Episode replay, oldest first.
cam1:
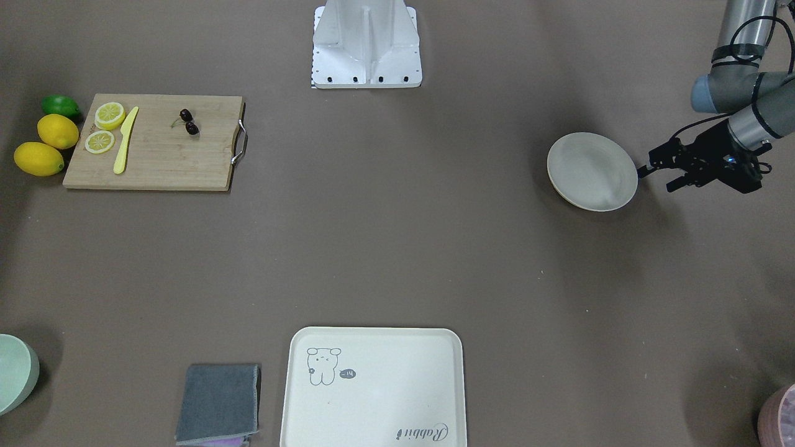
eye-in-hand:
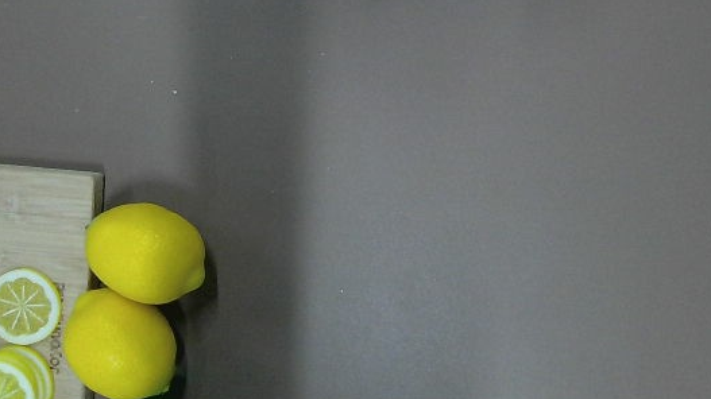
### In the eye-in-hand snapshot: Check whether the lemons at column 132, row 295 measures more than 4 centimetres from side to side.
Yes.

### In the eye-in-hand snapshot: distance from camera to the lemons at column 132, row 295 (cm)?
43.8

